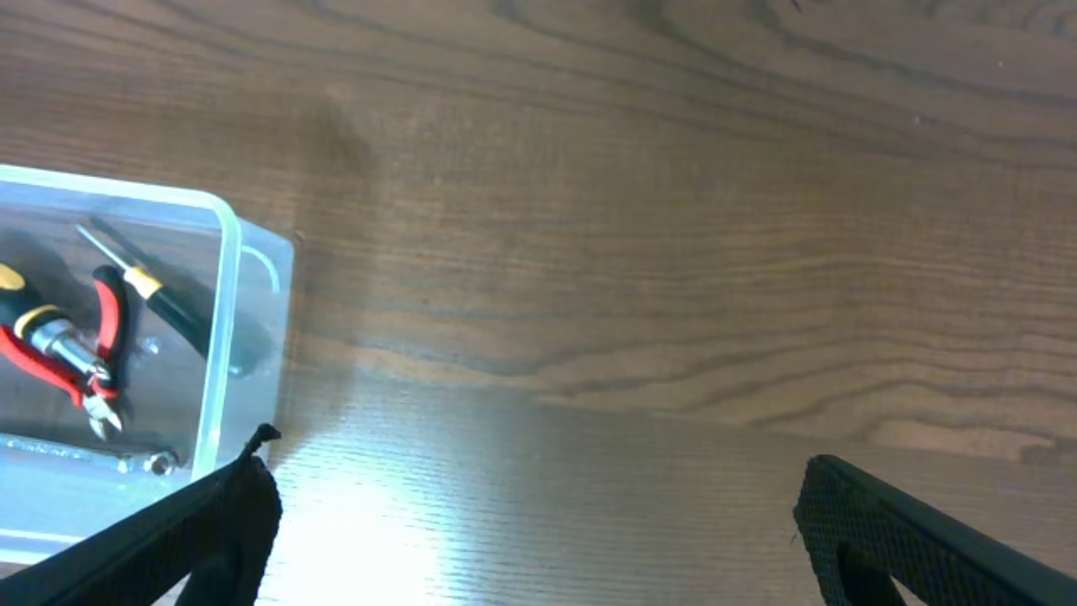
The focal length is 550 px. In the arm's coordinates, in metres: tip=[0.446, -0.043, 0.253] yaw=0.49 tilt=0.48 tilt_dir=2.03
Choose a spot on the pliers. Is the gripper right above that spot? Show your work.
Pliers: pixel (91, 388)
Going straight down, the gripper lands at: (527, 376)
Offset right in the image ≈ -0.270 m
Offset up in the image ≈ -0.008 m
Image right, in the arm's axes = (cos(yaw), sin(yaw)) = (cos(0.49), sin(0.49)) = (0.882, 0.471)
Image up, in the arm's axes = (-sin(yaw), cos(yaw)) = (-0.471, 0.882)
Move = offset right × image right + offset up × image up = -0.270 × (0.882, 0.471) + (-0.008) × (-0.471, 0.882) = (-0.234, -0.134) m
New position = tip + move = (0.446, -0.043) + (-0.234, -0.134) = (0.212, -0.177) m
Length of the move = √((-0.234)² + (-0.134)²) = 0.270 m
Lined up (within 0.02 m)? 0.270 ≥ 0.02, so no
